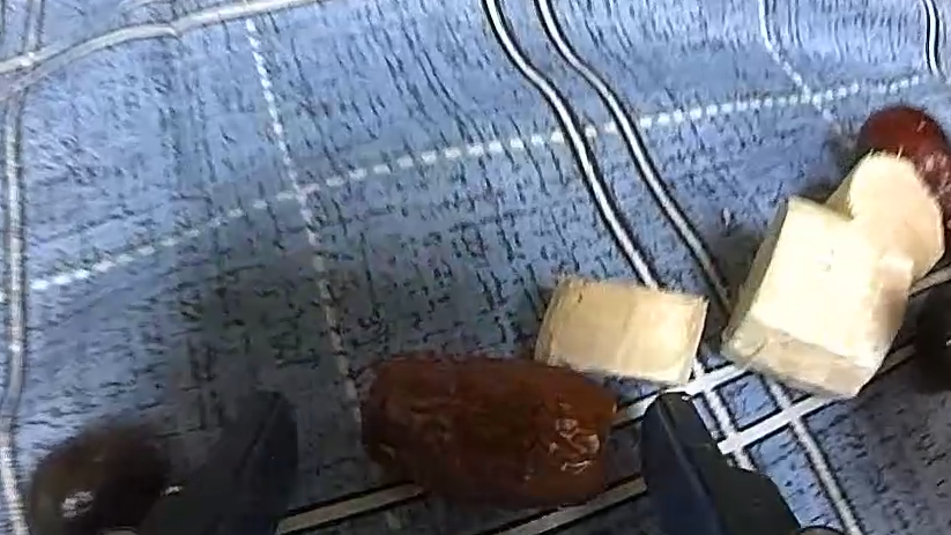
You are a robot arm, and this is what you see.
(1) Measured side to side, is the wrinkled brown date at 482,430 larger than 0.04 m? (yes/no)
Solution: No
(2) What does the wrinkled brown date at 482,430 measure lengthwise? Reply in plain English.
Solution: Lengthwise, the wrinkled brown date at 482,430 comes in at around 0.041 m.
